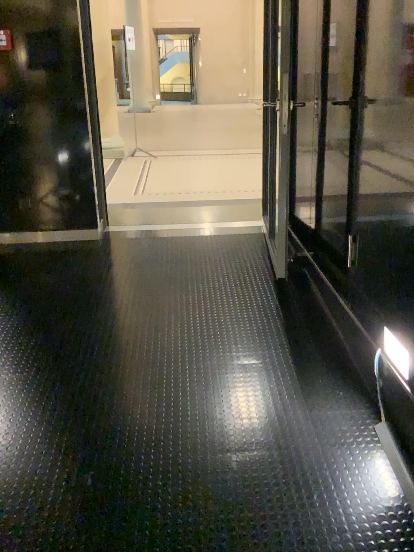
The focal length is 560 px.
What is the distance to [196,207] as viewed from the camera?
16.2 ft

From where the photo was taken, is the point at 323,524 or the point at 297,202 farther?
the point at 297,202

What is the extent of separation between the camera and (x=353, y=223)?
265 centimetres

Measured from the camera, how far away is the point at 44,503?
1.99 m

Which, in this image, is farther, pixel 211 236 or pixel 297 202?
pixel 211 236

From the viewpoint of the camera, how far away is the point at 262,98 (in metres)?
3.74

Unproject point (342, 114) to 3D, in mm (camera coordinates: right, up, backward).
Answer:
(876, 1044, -3580)

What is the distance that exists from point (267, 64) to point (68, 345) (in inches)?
85.3

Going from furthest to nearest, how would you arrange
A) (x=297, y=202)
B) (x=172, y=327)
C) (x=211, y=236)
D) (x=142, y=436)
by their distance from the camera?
(x=211, y=236) → (x=297, y=202) → (x=172, y=327) → (x=142, y=436)

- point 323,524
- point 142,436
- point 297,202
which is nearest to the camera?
point 323,524

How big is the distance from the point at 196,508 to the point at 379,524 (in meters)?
0.60

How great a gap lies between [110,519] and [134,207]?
3367 mm

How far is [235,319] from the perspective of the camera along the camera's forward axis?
10.3 feet

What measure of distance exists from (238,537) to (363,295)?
1183 mm

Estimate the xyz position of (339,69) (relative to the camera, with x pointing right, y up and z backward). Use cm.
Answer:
(84, 131, -348)

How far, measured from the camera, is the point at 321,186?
3.80 m

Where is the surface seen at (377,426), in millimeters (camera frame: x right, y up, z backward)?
(686, -604, -2293)

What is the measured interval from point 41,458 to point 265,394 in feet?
3.12

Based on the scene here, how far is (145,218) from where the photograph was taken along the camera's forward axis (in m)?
4.83

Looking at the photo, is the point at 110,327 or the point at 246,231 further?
the point at 246,231

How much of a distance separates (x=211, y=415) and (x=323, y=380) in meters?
0.57

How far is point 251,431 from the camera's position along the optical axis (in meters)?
2.29

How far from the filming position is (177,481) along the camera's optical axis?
2.06 metres
